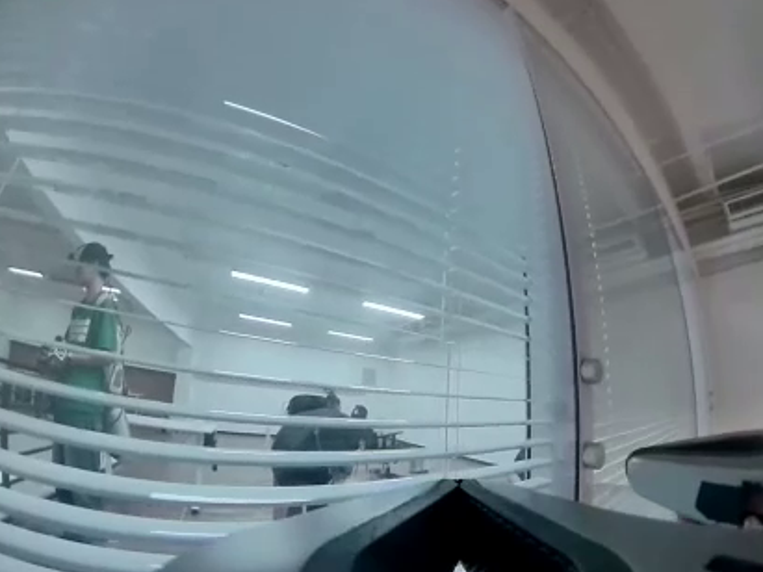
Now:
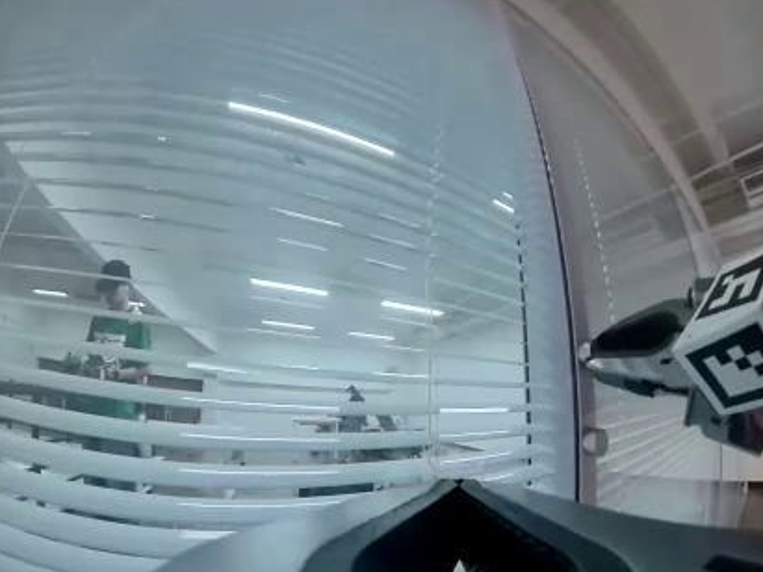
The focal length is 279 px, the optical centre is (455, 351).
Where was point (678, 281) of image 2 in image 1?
[659, 297]
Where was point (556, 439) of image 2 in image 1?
[553, 449]
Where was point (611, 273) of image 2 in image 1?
[603, 284]
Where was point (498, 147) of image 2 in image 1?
[509, 156]
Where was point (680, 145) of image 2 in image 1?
[668, 167]
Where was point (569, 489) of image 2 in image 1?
[564, 494]
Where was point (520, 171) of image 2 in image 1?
[528, 182]
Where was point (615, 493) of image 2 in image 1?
[603, 497]
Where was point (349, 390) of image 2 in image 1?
moved
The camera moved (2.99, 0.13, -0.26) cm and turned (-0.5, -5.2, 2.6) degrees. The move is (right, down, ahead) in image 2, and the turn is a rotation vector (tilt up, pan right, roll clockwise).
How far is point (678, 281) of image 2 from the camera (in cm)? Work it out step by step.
Same point in image 1: (659, 297)
Lens distortion: too large to triangulate
Depth by eye ≈ 67.4 cm
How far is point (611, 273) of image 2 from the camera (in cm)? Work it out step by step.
Same point in image 1: (603, 284)
Lens distortion: too large to triangulate
Depth by eye ≈ 41.5 cm
